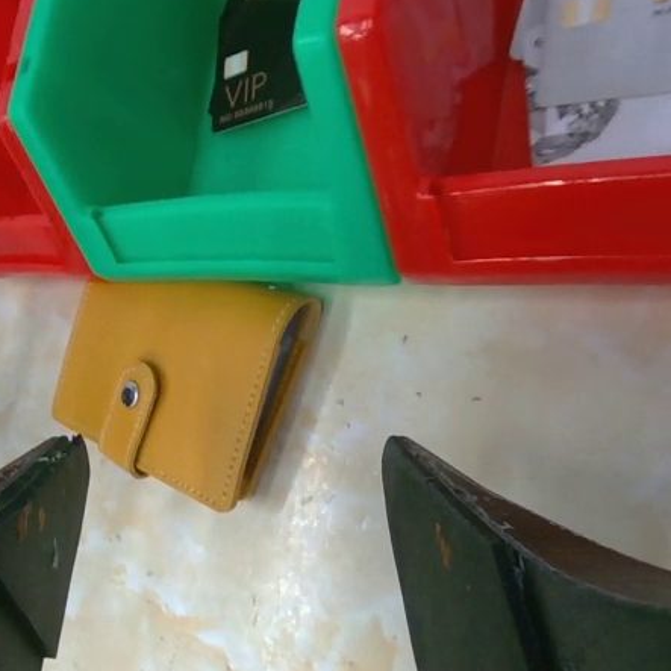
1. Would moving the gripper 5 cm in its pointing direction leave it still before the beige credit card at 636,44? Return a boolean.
true
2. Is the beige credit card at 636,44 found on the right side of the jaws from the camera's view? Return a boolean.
true
